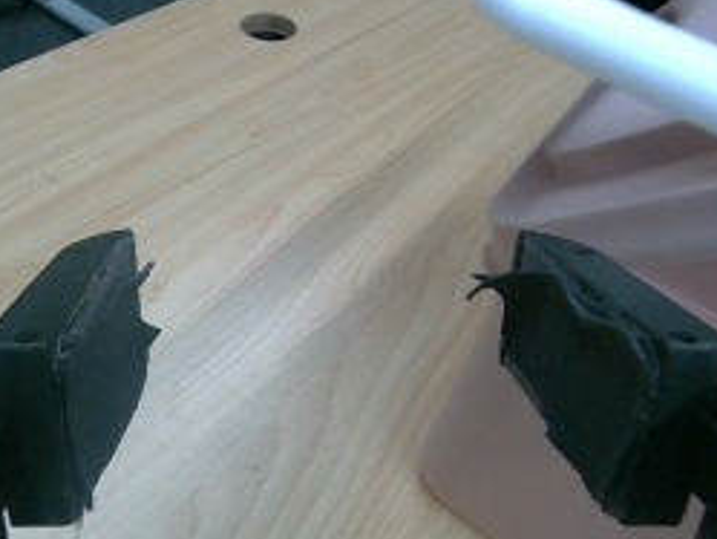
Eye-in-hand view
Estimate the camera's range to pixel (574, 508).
Its depth is about 0.239 meters.
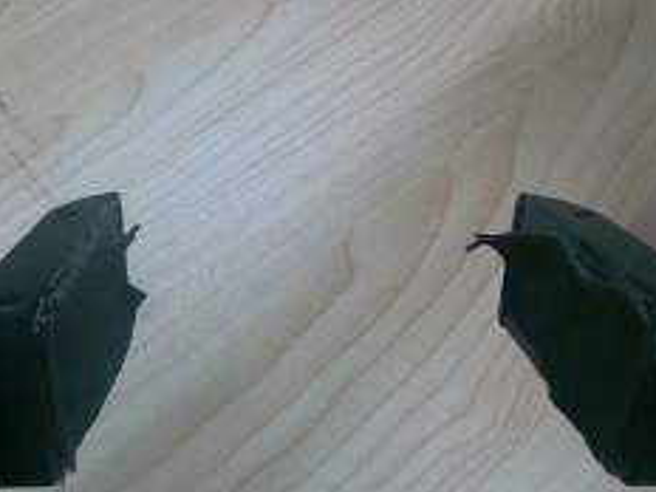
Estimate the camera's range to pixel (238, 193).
Its depth is about 0.206 meters.
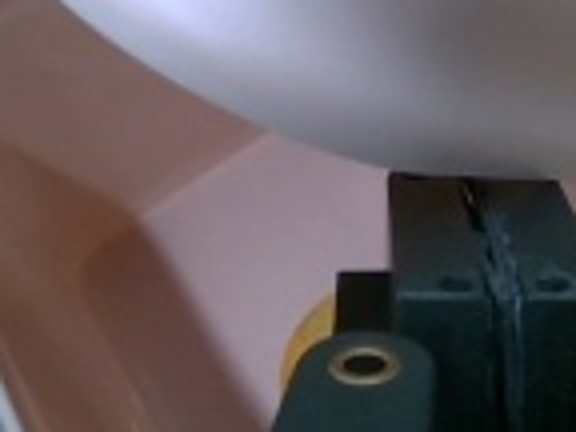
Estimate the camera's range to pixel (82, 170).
Its depth is about 0.343 meters.
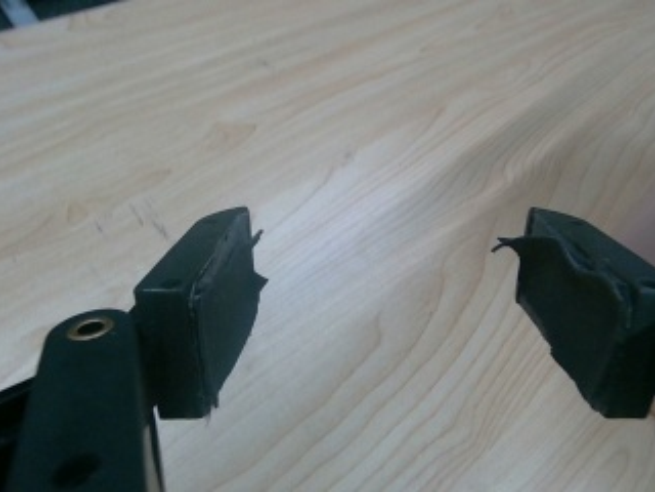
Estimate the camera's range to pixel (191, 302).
Its depth is about 0.074 meters.
